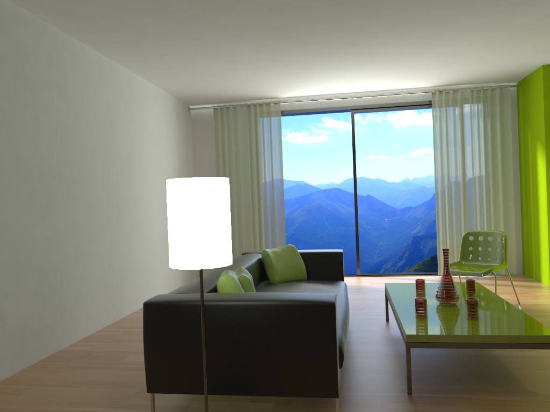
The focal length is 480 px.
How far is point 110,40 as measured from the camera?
4279mm

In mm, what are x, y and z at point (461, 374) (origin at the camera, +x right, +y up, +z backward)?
(1168, -1057, -2989)

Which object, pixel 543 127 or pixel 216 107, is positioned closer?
pixel 543 127

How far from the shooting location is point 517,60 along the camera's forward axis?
5.43m

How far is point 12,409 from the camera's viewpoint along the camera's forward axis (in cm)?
272

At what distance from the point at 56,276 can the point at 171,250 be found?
2.18 meters

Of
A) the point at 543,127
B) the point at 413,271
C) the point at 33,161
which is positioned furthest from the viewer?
the point at 413,271

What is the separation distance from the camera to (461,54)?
5.12 m

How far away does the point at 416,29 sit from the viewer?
4.29 meters

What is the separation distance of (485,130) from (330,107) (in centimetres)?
214

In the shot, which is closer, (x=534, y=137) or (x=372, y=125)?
(x=534, y=137)

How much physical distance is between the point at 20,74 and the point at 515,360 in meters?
4.02

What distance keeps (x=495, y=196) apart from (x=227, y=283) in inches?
198

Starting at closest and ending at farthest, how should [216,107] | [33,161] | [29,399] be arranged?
[29,399], [33,161], [216,107]

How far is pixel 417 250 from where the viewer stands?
12.7 metres

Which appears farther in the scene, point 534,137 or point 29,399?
point 534,137

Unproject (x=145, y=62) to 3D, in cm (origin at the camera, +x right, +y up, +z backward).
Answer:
(-135, 150, -496)

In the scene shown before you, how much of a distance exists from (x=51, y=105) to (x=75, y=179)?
25.8 inches

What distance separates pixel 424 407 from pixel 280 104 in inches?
201

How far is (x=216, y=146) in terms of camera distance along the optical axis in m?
7.11

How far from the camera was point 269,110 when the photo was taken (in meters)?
6.95

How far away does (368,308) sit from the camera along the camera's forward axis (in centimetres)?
489

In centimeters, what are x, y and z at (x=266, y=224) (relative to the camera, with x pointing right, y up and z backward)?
(-12, -27, -699)
